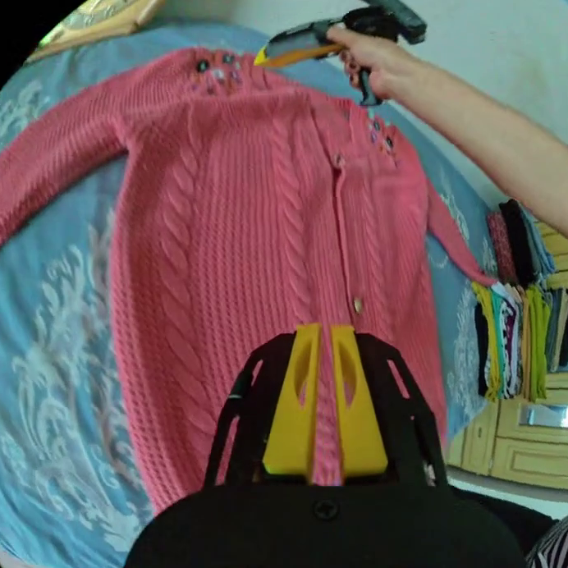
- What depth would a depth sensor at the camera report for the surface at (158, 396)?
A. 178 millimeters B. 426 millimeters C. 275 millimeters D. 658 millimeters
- A.
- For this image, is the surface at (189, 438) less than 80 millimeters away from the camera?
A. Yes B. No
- B.
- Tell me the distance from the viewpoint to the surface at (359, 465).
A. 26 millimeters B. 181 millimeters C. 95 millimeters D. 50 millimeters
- D.
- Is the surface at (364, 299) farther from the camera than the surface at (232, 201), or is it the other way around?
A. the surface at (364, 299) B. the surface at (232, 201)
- A.
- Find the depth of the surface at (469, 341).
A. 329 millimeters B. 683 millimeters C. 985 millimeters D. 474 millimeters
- D.
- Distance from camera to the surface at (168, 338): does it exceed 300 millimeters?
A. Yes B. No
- B.
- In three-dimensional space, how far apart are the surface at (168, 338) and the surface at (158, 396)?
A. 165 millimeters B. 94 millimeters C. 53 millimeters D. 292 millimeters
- C.
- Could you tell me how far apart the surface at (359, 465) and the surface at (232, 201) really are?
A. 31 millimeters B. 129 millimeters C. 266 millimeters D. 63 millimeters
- C.
